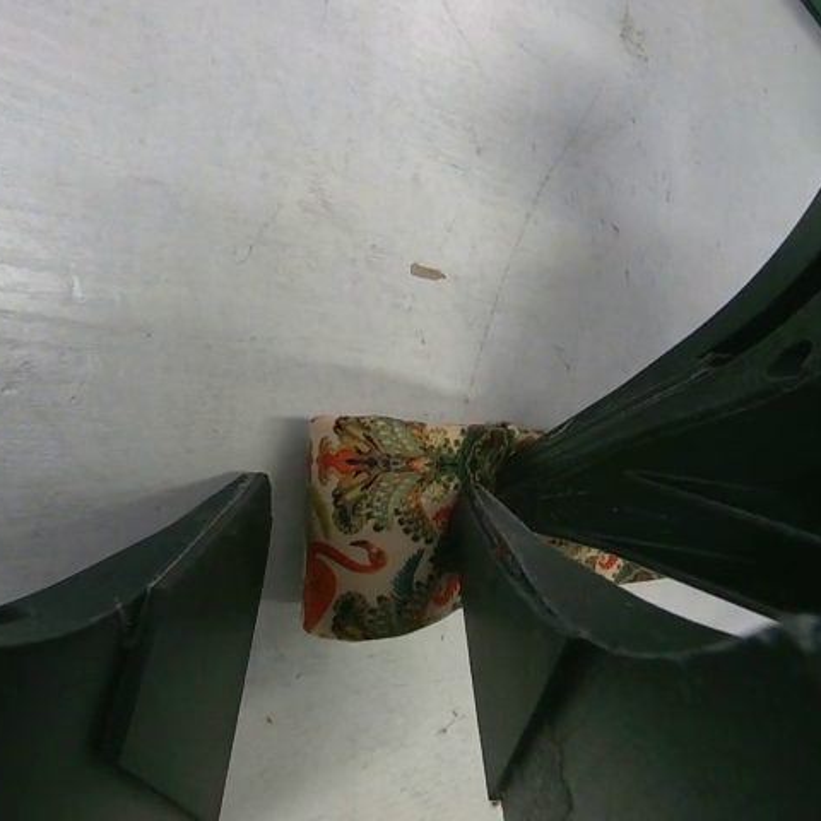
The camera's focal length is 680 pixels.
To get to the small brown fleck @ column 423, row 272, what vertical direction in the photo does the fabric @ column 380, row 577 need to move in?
up

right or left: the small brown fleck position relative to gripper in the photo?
right

